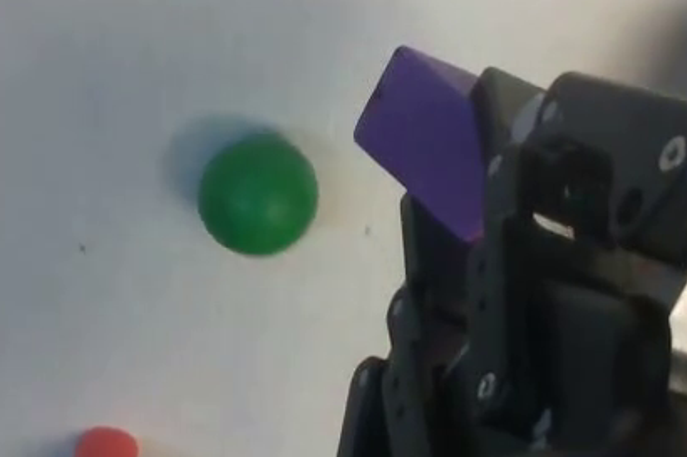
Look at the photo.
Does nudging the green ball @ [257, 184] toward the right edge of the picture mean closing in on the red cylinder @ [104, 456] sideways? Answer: No
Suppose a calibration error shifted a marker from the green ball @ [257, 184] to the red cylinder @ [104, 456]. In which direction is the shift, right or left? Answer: Left
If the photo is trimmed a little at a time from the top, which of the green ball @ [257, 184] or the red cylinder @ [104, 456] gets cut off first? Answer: The green ball
